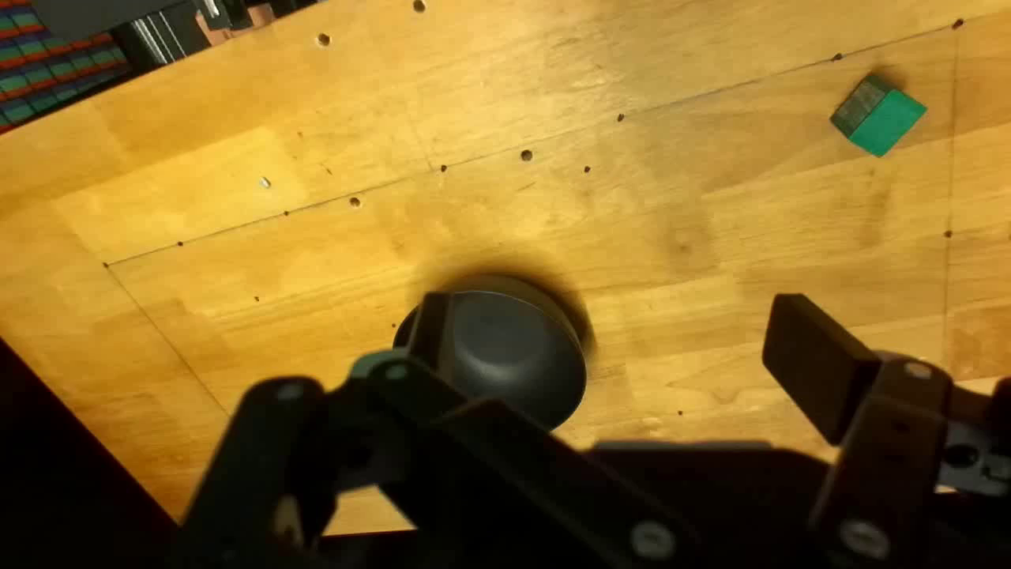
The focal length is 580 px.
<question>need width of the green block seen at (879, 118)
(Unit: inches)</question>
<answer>1.8 in</answer>
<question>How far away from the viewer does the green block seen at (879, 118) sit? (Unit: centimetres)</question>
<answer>37.7 cm</answer>
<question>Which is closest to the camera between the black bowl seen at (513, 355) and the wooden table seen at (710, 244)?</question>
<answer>the wooden table</answer>
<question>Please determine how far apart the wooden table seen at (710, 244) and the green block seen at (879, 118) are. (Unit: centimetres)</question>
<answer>15.0 cm</answer>
